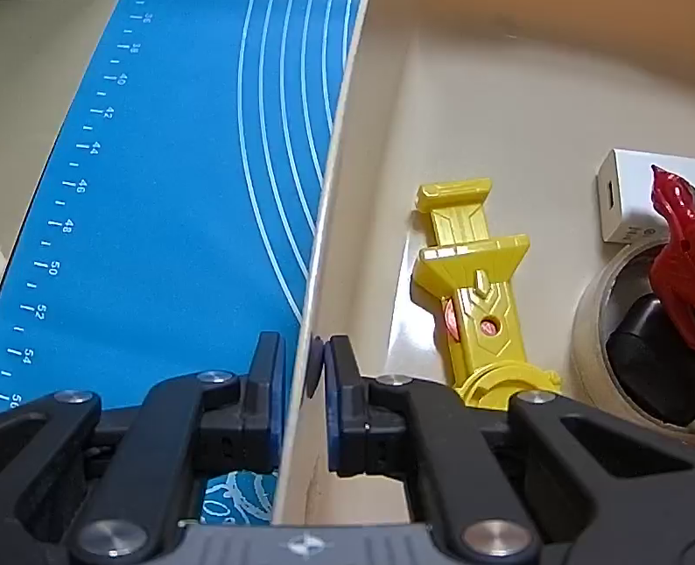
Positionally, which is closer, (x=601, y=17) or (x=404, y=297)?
(x=404, y=297)

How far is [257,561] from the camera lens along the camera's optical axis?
0.197 ft

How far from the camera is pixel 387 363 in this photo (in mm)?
239

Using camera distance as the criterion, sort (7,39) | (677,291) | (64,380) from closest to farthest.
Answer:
(677,291) < (64,380) < (7,39)

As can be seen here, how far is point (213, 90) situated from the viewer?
285mm

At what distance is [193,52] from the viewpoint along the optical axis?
29.2cm

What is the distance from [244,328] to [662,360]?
0.512 ft

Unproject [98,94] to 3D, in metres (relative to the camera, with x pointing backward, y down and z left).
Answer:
(-0.283, -0.087, 0.117)

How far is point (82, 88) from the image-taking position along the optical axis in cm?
28.4

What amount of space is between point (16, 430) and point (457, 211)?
19.0 cm

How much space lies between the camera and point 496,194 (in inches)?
10.49

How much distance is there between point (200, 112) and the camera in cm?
28.0

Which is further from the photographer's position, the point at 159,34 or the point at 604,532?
the point at 159,34

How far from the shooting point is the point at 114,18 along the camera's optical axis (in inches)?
11.79

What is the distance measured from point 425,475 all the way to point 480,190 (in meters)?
0.177

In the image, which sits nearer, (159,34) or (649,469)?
(649,469)

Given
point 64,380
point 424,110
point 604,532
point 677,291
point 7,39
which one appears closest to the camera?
point 604,532

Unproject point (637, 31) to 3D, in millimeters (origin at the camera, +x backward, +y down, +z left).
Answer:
(-280, -117, -144)

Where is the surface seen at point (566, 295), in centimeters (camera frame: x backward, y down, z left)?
(-25.2, 0.7, -8.8)

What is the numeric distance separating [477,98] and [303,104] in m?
0.079

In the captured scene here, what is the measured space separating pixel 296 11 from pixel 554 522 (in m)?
0.283

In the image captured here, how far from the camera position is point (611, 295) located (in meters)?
0.231

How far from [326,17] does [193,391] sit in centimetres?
24.9
